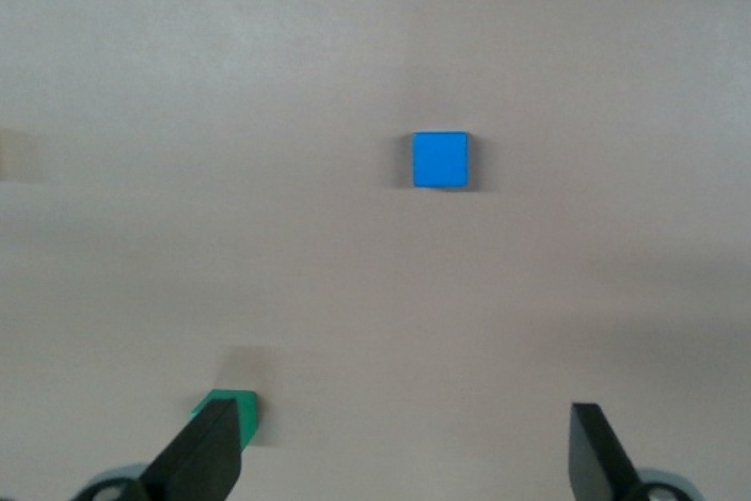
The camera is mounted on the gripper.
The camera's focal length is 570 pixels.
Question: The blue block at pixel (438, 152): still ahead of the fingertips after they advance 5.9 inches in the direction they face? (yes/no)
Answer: yes

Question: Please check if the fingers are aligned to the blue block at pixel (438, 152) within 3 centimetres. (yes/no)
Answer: no

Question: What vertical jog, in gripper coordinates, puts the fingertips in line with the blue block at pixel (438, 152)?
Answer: 2.9 inches up

